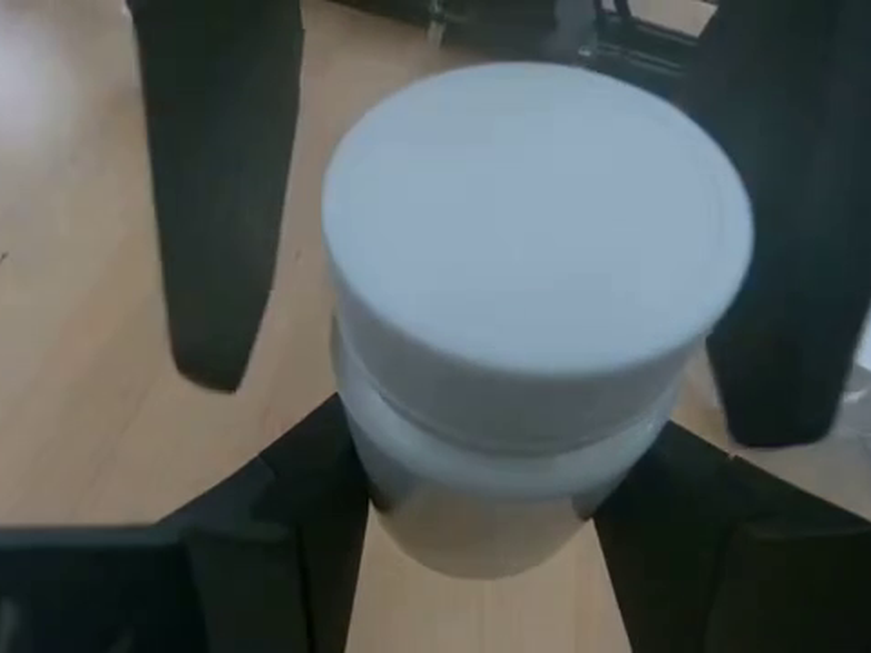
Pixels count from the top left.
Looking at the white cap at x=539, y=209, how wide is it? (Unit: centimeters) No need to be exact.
3 cm
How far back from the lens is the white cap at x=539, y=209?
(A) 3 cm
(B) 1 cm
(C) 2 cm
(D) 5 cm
(D) 5 cm
